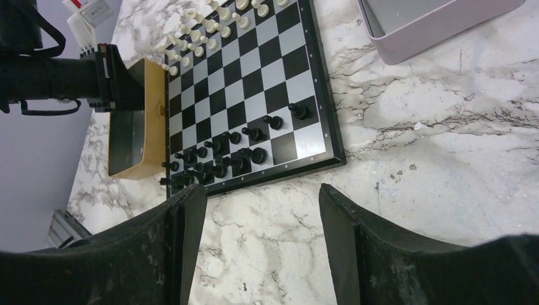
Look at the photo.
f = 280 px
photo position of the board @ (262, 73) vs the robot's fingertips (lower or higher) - higher
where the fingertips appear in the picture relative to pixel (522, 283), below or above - above
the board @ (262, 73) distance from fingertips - 22.8 cm
